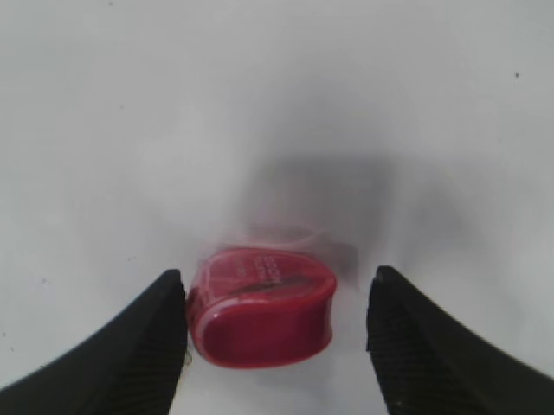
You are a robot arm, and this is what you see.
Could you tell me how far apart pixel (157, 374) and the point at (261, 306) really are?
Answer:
About 27 mm.
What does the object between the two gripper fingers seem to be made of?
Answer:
It seems to be made of shiny, slightly see-through plastic.
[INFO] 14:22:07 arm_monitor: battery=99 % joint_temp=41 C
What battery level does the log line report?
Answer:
99 %
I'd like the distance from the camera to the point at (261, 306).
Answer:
Maybe 103 mm.
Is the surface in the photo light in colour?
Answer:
Yes, it is.
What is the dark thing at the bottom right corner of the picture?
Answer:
A gripper finger
